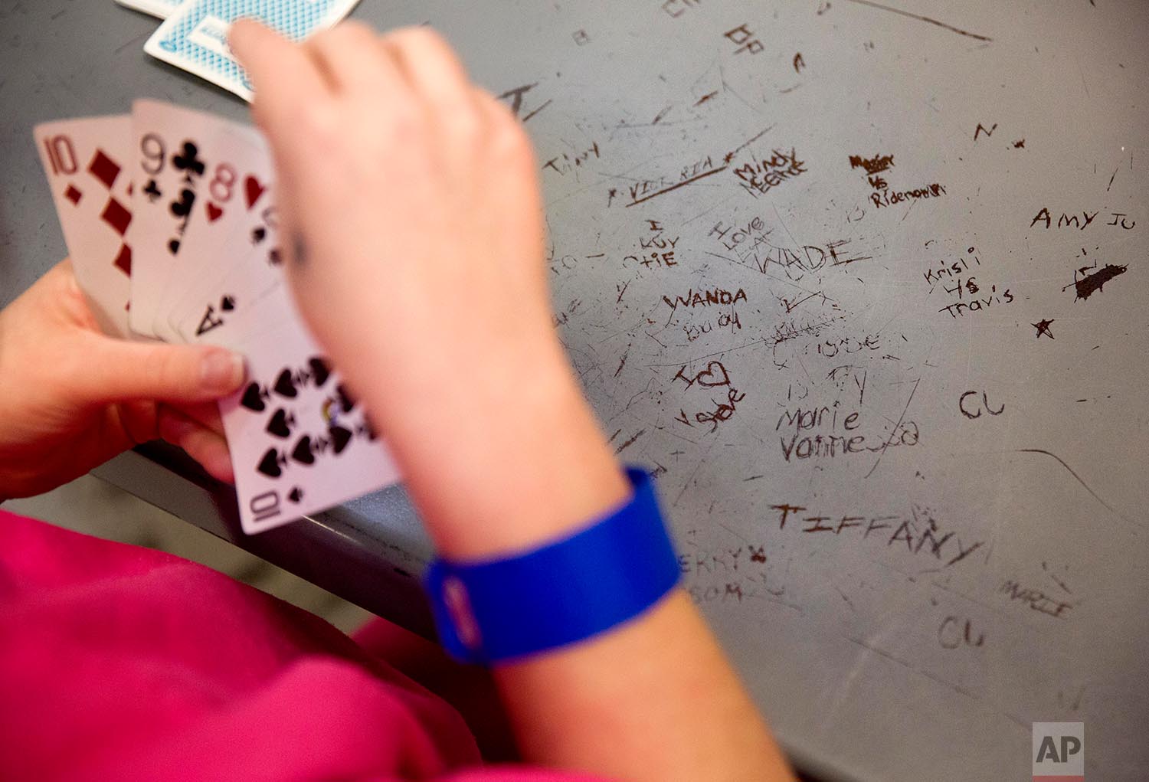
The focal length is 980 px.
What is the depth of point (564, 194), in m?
0.412
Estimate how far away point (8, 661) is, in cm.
29.4
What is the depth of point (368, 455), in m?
0.300
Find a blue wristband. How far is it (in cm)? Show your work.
Position in the image: (556, 586)
Edge pixels: (439, 632), (669, 542)
Apparent span = √((669 − 439)² + (632 − 542)²) = 247 px
Physical span ≈ 6.5 cm
Distance = focal length × physical span / apparent span = 980 × 6.5 / 247 = 25.8 cm
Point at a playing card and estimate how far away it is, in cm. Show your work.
Position in the image: (165, 199)
Edge pixels: (145, 332), (179, 107)
Apparent span = √((179 − 145)² + (332 − 107)²) = 228 px
Physical span ≈ 7.3 cm
Distance = focal length × physical span / apparent span = 980 × 7.3 / 228 = 31.4 cm
